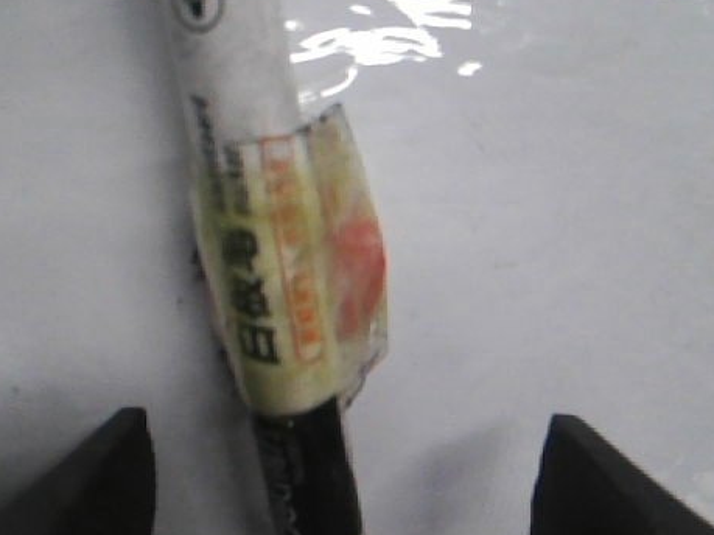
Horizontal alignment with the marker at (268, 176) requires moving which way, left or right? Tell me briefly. To grasp the marker at (268, 176), the jaws have to slide left.
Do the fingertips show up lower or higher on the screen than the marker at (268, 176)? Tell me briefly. The fingertips are lower in the image.
